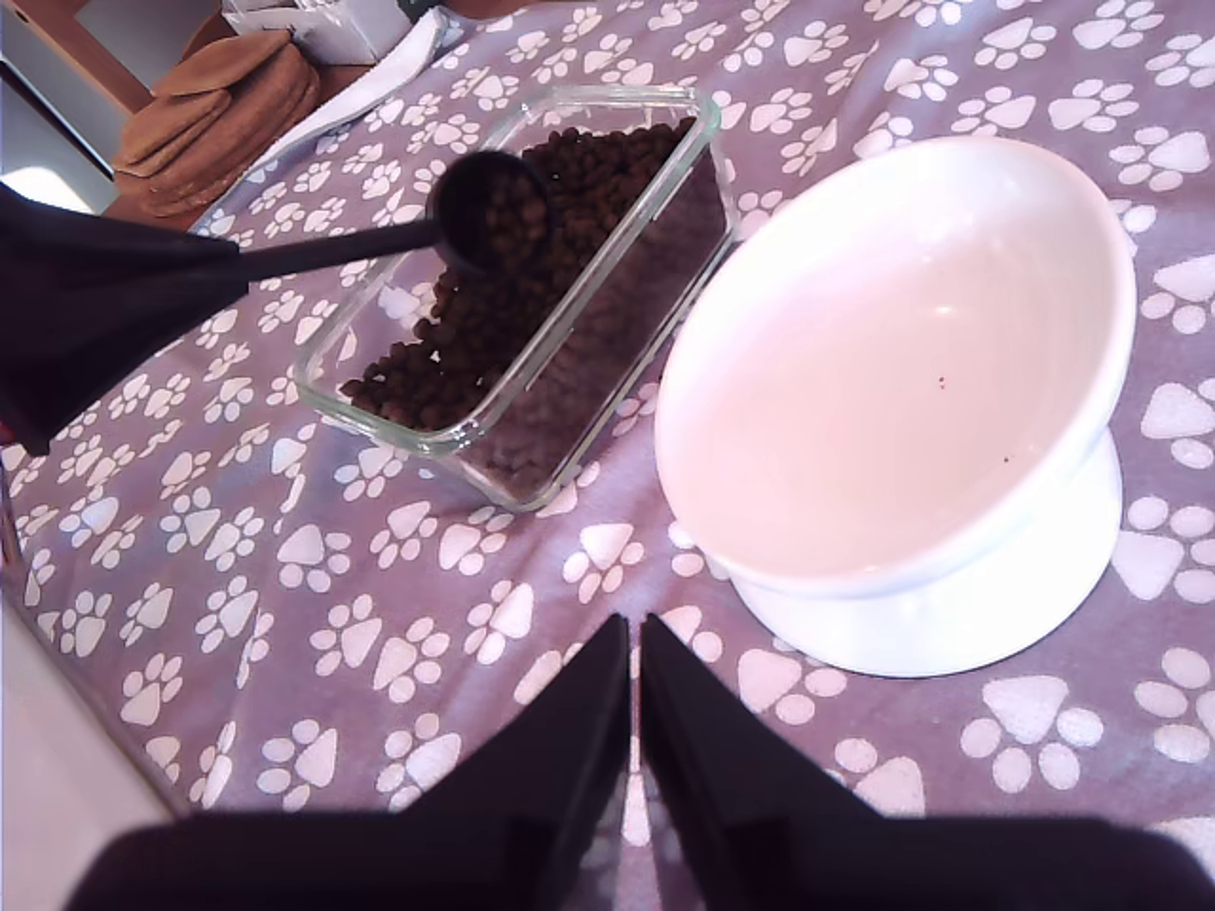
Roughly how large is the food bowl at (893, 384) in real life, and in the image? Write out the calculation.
Actual size ≈ 14.7 cm
Edge pixels: (873, 672), (911, 147)
Size in the image = √((911 - 873)² + (672 - 147)²) = 526 px
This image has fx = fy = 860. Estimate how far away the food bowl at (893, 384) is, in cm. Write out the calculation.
Distance from the camera = focal length × actual size / size in the image = 860 × 14.7 / 526 = 24.0 cm
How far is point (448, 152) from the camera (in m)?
0.535
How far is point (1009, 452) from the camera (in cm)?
20.6
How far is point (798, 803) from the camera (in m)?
0.079
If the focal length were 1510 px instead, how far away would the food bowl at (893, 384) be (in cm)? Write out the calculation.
Distance from the camera = focal length × actual size / size in the image = 1510 × 14.7 / 526 = 42.2 cm
